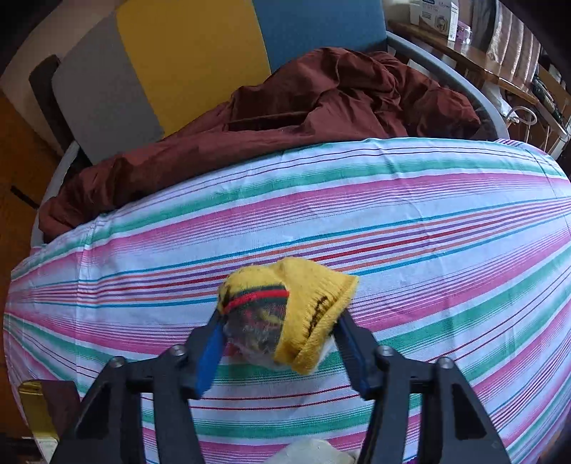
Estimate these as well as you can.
depth check: the point at (143, 403) vs the point at (109, 318), which is farther
The point at (109, 318)
depth check: the point at (297, 254) vs the point at (217, 194), which is farther
The point at (217, 194)
depth check: the point at (195, 252) vs the point at (199, 358), which is farther
The point at (195, 252)
distance camera the point at (238, 65)
I need it in centimetres.
About 44.4 cm
need distance the point at (195, 252) to the point at (217, 194)
I need it in centimetres.
About 5.5 cm
Checking: how far is the point at (143, 403) from the point at (238, 65), in centimetres?
About 71.4 cm
